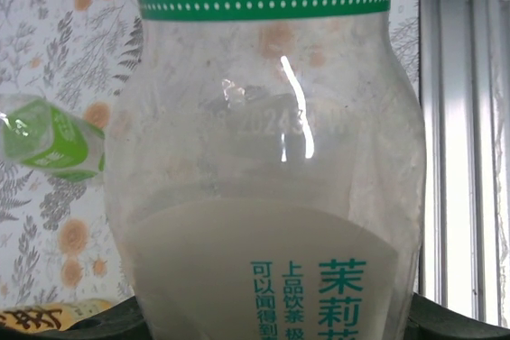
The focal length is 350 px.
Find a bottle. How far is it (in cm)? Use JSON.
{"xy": [39, 136], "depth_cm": 30.9}
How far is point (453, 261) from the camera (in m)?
0.309
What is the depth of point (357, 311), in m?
0.058
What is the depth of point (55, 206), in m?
0.424
